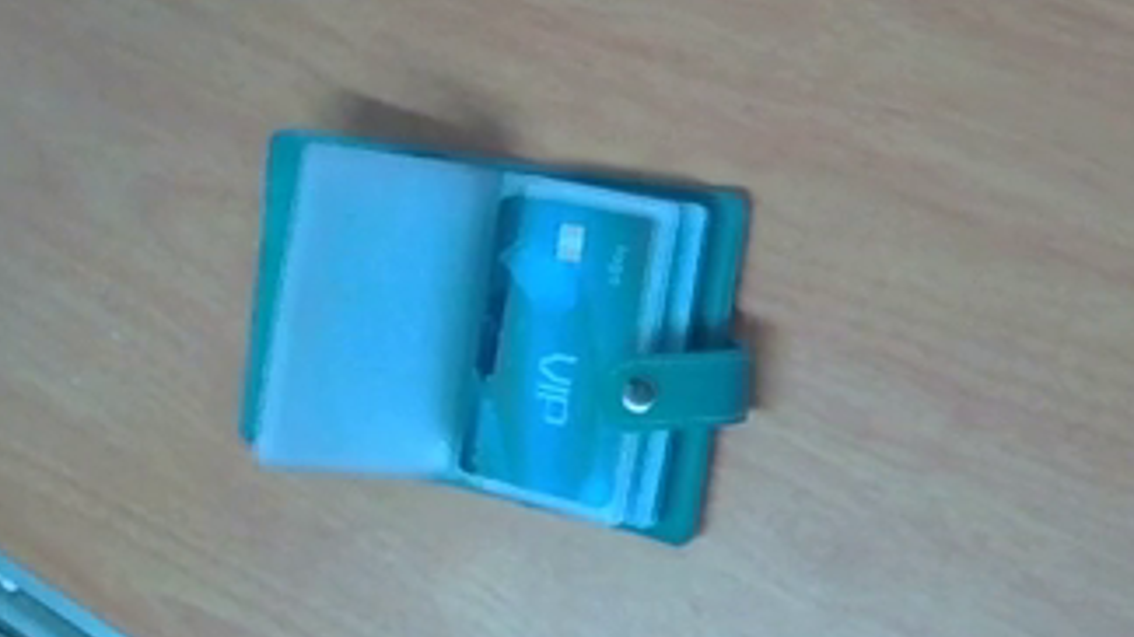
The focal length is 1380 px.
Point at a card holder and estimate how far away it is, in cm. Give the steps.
Pixel: (502, 327)
Edges: (258, 304), (750, 373)
Size in the image = √((750 - 258)² + (373 - 304)²) = 497 px
Physical size ≈ 14.9 cm
Distance = focal length × physical size / size in the image = 1380 × 14.9 / 497 = 41.4 cm
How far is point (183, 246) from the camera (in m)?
0.482
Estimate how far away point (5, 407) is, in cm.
51.0
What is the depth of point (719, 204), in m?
0.400
